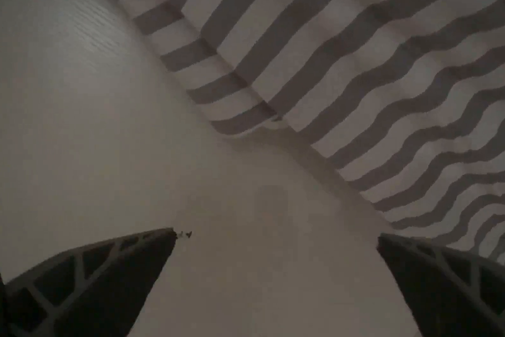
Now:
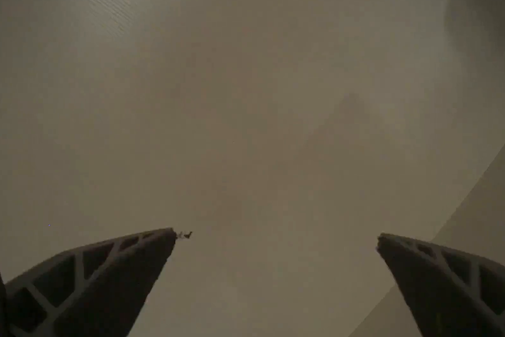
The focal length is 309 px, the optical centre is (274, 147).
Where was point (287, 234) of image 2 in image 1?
[315, 307]
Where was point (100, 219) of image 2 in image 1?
[142, 321]
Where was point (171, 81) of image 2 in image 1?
[200, 187]
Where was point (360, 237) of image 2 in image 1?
[381, 297]
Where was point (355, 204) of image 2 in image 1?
[375, 268]
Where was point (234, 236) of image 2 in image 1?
[267, 317]
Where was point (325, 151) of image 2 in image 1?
[344, 227]
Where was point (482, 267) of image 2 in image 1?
on the gripper
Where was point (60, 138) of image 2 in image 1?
hidden
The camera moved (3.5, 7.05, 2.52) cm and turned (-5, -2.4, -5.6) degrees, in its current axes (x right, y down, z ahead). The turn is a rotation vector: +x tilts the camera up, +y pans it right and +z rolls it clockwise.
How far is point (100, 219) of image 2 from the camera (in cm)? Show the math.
Match in image 1: (142, 321)
Lens distortion: too large to triangulate
Estimated depth ~ 30.9 cm
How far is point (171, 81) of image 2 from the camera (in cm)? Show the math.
Match in image 1: (200, 187)
Lens distortion: small
With the camera's turn undone = (200, 187) rotated by (5, 2.4, 5.6) degrees = (212, 153)
Disparity in y = 153 - 81 = 72 px
Pixels from centre = 153 - 147 = 6 px
Depth = (focal length * move down - pixels from centre * move ahead) / disparity = (309 * 7.05 - 6 * 2.52) / 72 = (2178.45 - 15.12) / 72 = 2163.33 / 72 = 30.0 cm
